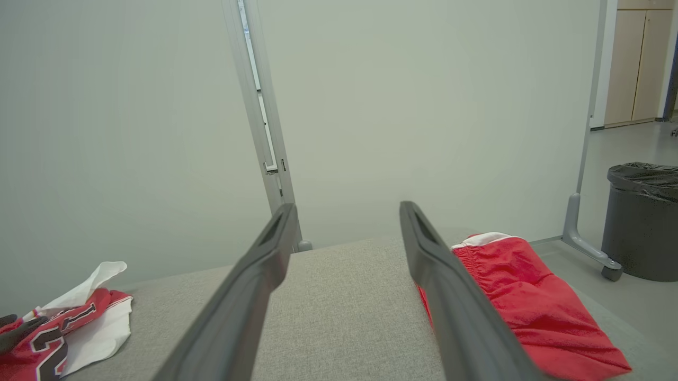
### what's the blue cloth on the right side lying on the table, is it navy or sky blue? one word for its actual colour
red

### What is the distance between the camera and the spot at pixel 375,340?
283 mm

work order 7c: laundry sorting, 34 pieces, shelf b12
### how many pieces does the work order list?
it lists 34 pieces.

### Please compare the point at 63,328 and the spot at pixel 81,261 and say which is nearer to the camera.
The point at 63,328

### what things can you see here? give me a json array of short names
["red and white fabric with a number on it", "red cloth with a white edge", "gripper fingers", "grey surface", "pale panels", "trash can", "cabinet"]

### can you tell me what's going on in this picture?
a gripper is pointed over a grey surface with some red and white fabric items on either side, in front of pale partition panels.

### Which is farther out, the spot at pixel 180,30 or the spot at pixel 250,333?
The spot at pixel 180,30

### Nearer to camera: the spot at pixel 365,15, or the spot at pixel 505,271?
The spot at pixel 505,271

